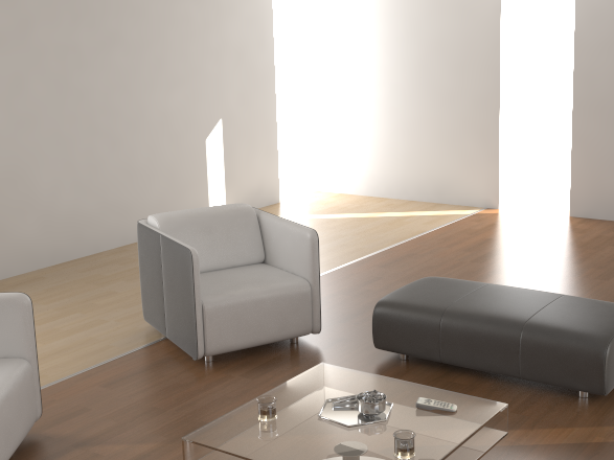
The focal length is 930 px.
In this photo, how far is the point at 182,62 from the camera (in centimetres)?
813

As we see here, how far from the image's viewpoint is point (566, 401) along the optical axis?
437 centimetres

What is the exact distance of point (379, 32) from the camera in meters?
9.20

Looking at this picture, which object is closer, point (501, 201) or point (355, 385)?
point (355, 385)

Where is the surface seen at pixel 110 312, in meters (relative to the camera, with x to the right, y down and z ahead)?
(-1.26, 0.53, 6.02)

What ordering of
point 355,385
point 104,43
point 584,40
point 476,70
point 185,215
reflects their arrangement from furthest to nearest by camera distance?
point 476,70
point 584,40
point 104,43
point 185,215
point 355,385

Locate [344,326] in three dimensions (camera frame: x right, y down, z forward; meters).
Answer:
(0.23, 0.58, 5.57)

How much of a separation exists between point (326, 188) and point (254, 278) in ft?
15.7

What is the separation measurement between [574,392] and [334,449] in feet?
5.47

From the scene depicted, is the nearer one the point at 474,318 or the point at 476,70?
the point at 474,318

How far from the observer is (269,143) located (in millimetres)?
9234

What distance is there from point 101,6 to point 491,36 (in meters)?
3.51

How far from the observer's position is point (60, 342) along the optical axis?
5477 millimetres

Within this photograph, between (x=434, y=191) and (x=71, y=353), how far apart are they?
480cm

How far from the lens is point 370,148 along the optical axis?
375 inches

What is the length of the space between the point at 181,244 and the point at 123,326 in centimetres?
104

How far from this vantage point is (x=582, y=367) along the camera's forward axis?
14.1ft

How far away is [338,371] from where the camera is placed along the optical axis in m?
4.05

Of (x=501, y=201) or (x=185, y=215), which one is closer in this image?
(x=185, y=215)

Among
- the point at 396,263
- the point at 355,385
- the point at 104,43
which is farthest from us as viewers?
the point at 104,43

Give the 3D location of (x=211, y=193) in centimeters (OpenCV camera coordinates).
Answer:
(-88, -34, 863)

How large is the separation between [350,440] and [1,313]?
5.60 feet

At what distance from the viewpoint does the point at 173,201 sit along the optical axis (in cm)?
822
